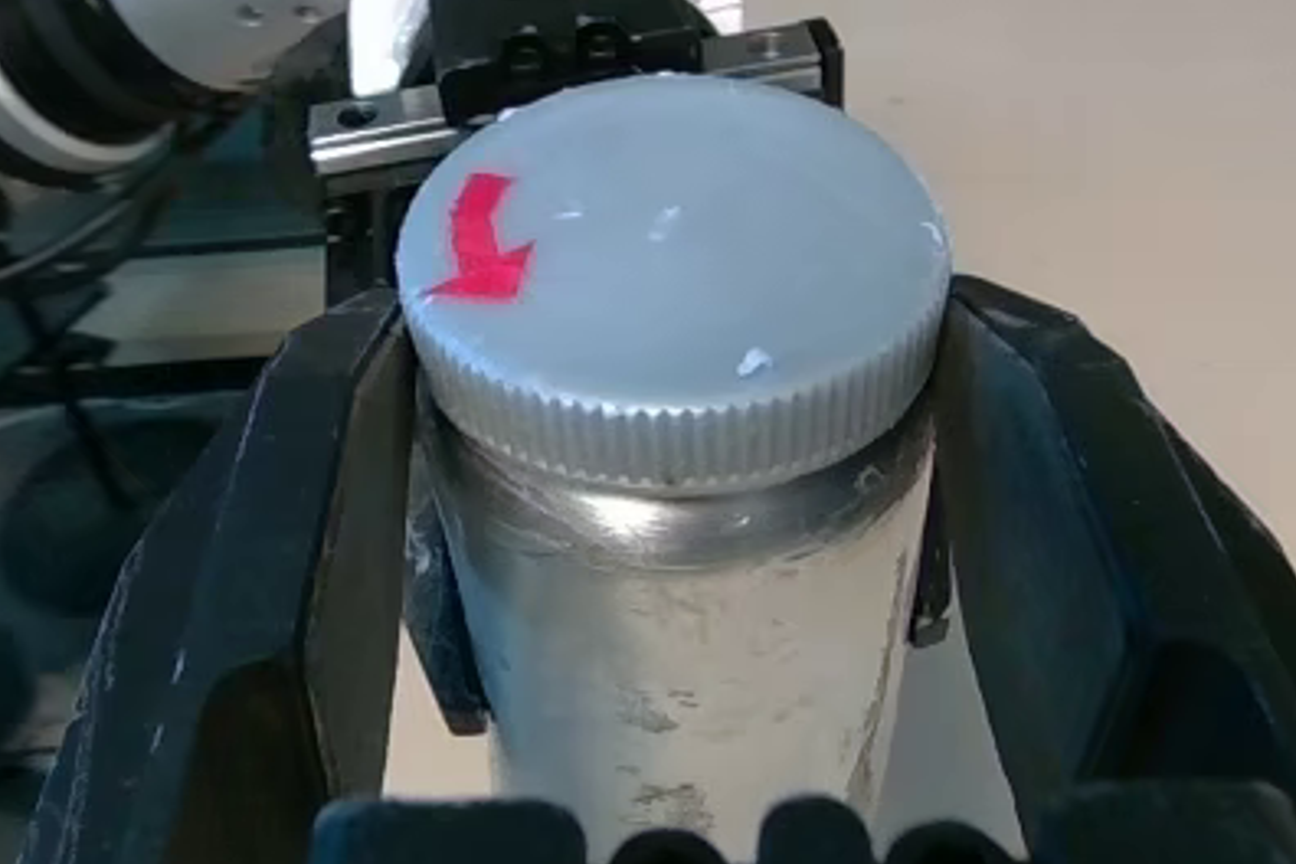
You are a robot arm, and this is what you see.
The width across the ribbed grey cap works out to 1.9 inches.
